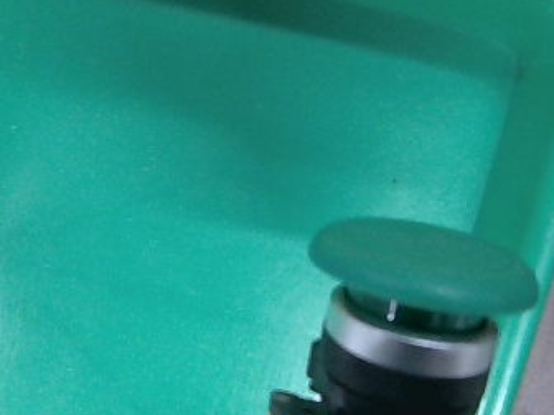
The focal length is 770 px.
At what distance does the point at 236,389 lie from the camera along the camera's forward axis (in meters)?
0.256

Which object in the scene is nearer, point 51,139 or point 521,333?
point 521,333

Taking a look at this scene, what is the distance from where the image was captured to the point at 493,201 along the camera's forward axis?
23.4cm

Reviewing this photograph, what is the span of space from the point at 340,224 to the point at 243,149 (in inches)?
3.62

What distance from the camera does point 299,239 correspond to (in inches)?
9.65

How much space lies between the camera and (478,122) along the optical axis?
9.21 inches

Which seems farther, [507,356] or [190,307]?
[190,307]

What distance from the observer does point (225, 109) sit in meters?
0.240

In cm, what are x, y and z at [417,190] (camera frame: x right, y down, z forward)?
(4.4, -0.5, 23.9)

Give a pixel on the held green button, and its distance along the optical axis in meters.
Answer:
[421, 265], 0.136 meters

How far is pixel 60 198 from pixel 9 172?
1.8 cm

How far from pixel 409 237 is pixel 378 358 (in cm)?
3.0

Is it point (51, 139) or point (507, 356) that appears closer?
point (507, 356)

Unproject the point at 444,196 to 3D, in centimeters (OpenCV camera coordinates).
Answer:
(5.3, -0.3, 23.9)

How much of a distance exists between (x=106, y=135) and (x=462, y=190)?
0.113m

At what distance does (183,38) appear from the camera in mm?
237

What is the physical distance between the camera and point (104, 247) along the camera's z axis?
251 millimetres

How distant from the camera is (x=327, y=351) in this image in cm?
13.8
